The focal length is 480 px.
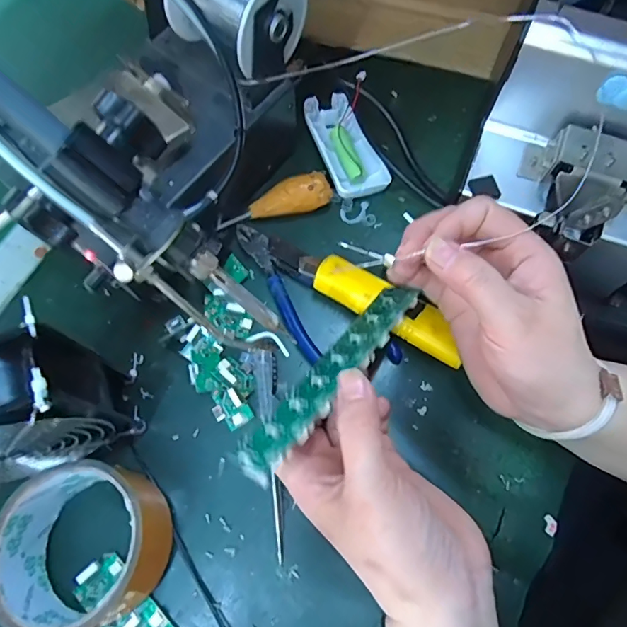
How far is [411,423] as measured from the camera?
1.067 feet

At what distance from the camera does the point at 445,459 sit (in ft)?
1.04

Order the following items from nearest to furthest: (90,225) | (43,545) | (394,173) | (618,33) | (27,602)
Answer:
(90,225)
(618,33)
(27,602)
(43,545)
(394,173)

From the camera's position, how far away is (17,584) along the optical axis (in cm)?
27.0

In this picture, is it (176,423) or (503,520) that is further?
(176,423)

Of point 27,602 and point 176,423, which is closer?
point 27,602

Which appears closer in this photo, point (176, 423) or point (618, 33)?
point (618, 33)

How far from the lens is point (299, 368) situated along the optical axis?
0.34 metres

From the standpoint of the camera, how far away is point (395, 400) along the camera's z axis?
0.33 metres

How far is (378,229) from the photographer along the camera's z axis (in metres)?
0.37

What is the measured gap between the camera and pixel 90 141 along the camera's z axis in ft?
0.60

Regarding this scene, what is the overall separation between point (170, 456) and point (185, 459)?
1.0cm

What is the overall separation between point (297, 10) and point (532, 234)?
0.657ft

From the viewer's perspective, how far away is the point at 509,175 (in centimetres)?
29.0

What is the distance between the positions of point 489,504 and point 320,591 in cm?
11.9

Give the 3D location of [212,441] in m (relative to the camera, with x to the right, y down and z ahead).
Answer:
(-0.069, 0.087, 0.324)

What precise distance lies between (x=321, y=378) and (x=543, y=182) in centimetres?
17.9

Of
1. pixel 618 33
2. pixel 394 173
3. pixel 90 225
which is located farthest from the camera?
pixel 394 173

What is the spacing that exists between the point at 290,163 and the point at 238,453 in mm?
243

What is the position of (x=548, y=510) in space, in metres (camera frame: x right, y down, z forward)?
(0.151, 0.127, 0.306)

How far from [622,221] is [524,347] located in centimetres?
11.4

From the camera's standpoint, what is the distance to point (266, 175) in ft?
1.25

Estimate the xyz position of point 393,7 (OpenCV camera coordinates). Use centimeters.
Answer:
(6.9, -26.7, 41.5)
